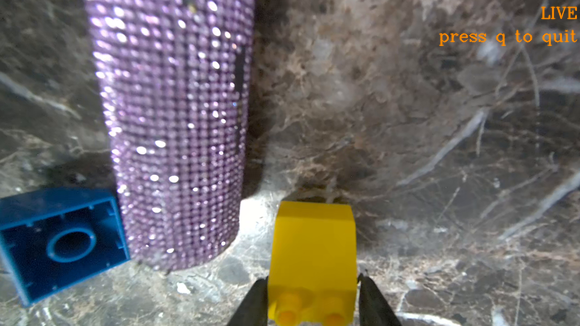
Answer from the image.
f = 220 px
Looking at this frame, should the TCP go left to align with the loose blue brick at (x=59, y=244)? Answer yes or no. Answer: yes
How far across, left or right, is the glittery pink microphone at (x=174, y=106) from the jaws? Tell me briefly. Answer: From here, 1.3 in left.
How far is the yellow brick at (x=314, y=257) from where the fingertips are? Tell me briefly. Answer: Approximately 0.8 in.
